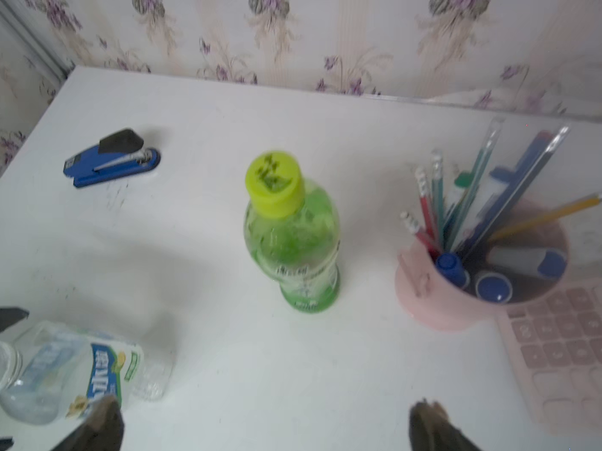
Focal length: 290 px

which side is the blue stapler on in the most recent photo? left
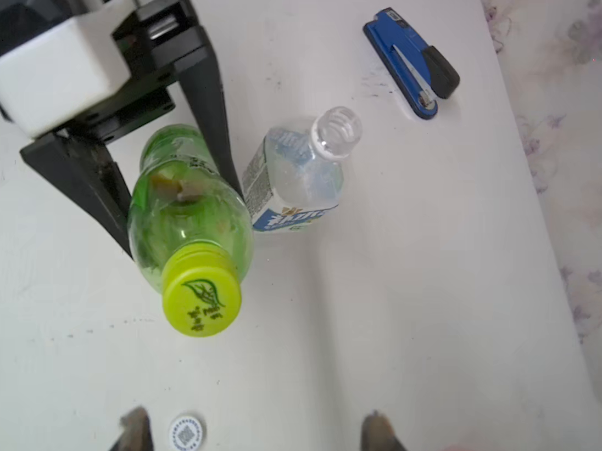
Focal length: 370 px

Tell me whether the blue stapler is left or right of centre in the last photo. right
